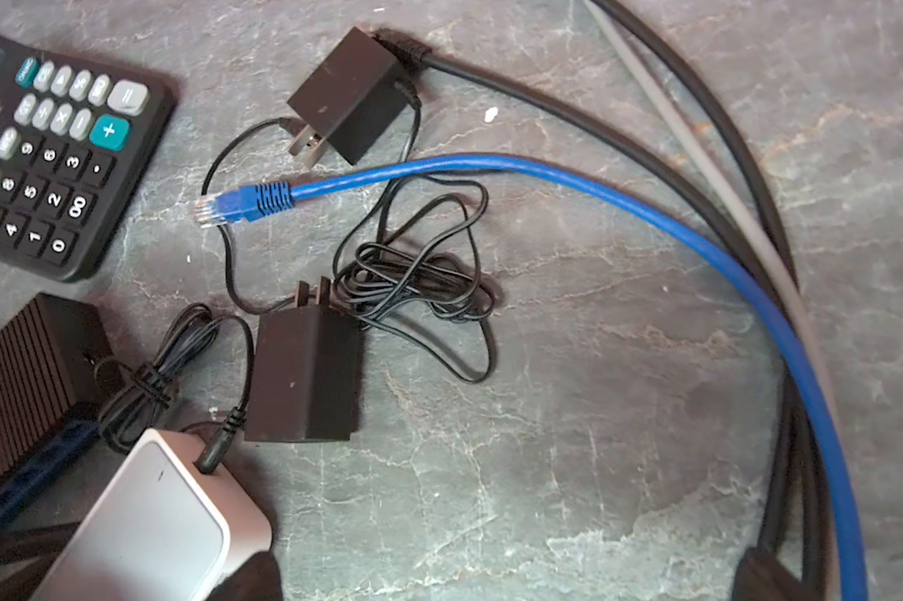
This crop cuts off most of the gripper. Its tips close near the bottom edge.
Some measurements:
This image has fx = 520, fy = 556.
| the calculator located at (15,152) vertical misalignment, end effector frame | 1.6 centimeters up. |
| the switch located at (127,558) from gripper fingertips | 18.7 centimeters. |
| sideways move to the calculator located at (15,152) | 27.5 centimeters left. |
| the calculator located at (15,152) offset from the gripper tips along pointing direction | 24.1 centimeters. |
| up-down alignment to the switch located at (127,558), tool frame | 9.3 centimeters down. |
